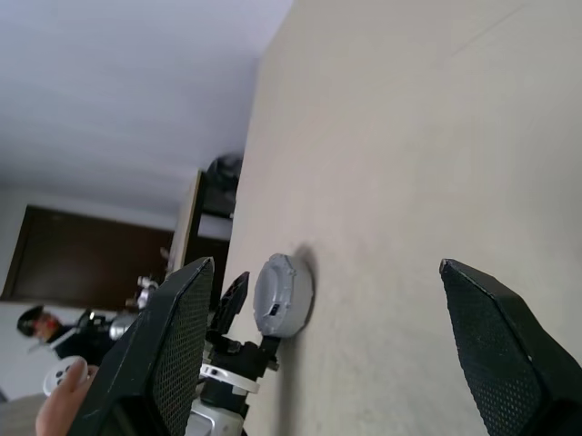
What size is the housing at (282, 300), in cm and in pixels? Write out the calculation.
True span ~ 8.5 cm
Edges: (277, 337), (289, 255)
Apparent span = sqrt((289 - 277)**2 + (337 - 255)**2) = 83 px
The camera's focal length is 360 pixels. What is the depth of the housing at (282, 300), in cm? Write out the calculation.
Depth = focal length * true span / apparent span = 360 * 8.5 / 83 = 36.9 cm
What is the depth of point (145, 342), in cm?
6.7
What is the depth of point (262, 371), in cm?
35.4
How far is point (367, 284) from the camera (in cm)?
29.0
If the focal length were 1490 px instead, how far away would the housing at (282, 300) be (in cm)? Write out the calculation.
Depth = focal length * true span / apparent span = 1490 * 8.5 / 83 = 152.6 cm
